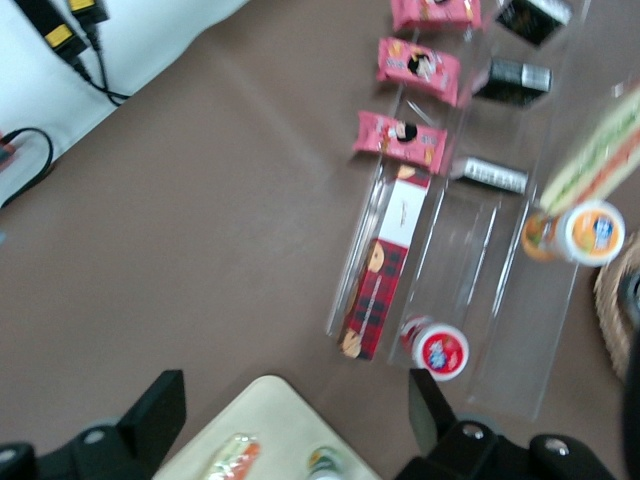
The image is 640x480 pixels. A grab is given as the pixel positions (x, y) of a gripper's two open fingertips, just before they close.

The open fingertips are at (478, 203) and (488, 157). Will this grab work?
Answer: Yes

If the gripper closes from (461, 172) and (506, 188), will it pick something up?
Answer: No

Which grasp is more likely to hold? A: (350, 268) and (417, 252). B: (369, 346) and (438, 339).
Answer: A

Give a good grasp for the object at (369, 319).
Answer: [[357, 255], [405, 270]]

